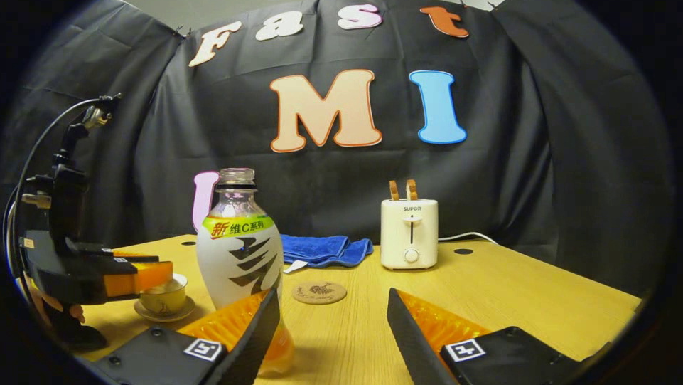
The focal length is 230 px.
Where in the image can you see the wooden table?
(521, 294)

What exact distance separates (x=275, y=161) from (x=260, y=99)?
28.8cm

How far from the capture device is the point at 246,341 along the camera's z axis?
7.6cm

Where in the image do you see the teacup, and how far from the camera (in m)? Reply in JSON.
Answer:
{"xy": [163, 297], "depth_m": 0.180}

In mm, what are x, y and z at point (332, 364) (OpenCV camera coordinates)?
(-8, 196, 166)

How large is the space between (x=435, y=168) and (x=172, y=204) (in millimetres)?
1097

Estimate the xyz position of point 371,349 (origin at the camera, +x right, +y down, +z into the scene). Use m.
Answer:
(0.034, 0.195, 0.194)

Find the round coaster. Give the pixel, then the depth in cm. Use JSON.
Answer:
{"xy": [319, 292], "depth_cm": 35.4}

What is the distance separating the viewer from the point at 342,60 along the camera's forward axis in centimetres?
70.7

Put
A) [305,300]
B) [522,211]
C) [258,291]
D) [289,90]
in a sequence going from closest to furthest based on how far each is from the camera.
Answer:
[258,291]
[305,300]
[522,211]
[289,90]

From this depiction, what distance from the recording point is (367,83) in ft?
2.268

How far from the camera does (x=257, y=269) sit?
144mm

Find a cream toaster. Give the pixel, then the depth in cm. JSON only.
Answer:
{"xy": [408, 233], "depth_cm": 44.4}

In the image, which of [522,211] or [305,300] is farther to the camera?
[522,211]

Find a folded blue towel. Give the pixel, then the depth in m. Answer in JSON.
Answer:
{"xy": [325, 249], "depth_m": 0.589}

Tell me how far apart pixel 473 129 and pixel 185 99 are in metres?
1.246

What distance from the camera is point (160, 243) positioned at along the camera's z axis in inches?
24.82

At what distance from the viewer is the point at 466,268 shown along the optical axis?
0.420 meters

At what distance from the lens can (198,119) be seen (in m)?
0.813

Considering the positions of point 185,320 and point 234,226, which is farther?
point 185,320

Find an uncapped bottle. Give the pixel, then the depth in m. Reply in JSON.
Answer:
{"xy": [239, 252], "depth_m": 0.138}

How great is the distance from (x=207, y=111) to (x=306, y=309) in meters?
0.945

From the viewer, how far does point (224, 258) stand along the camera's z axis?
0.135 meters
